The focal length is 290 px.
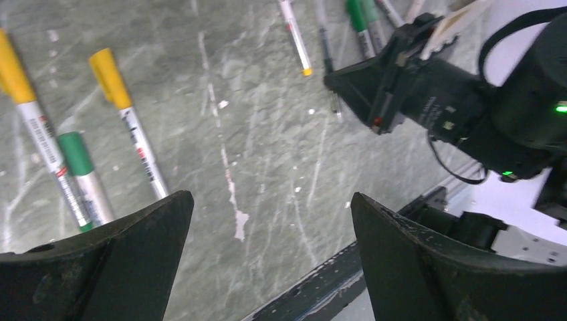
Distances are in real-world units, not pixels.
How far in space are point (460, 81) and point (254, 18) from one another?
0.611 ft

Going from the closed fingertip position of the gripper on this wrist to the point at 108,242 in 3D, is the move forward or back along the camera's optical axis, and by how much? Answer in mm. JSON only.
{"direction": "back", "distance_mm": 69}

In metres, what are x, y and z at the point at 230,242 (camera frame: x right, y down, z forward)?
(-0.057, 0.087, 0.312)

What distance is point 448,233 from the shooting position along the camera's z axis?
495 millimetres

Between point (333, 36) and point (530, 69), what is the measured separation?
8.29 inches

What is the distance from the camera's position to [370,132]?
416 mm

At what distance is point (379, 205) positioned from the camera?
0.392ft

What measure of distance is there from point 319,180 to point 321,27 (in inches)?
7.14

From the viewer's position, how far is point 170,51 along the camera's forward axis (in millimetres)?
232

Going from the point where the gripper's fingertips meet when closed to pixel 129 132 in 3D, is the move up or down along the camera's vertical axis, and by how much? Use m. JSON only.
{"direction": "up", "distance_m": 0.041}

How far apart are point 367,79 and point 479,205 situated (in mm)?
670

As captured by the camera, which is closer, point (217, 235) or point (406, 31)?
point (406, 31)

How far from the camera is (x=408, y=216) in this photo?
532 mm

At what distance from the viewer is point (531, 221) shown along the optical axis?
0.672 m

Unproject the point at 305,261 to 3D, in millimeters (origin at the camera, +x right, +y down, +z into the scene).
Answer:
(31, 135, 395)

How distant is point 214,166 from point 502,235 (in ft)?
1.450

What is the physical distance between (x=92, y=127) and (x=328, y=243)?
0.325m

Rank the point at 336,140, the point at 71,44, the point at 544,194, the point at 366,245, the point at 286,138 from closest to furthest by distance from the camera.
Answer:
the point at 366,245
the point at 71,44
the point at 544,194
the point at 286,138
the point at 336,140

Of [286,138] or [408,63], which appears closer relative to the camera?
[408,63]

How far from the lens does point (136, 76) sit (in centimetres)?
22.1

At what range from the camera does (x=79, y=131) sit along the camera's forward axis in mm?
207

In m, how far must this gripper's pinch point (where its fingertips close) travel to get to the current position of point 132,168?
0.146

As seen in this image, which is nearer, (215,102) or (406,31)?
(406,31)

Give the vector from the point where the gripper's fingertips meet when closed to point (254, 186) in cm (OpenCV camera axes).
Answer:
(-2.5, 0.9, 16.5)

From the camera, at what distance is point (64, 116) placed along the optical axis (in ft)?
0.656

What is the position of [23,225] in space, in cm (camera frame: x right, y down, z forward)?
(-18.2, 4.4, 20.1)

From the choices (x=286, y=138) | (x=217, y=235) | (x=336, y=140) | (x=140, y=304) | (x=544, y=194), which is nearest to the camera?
(x=140, y=304)
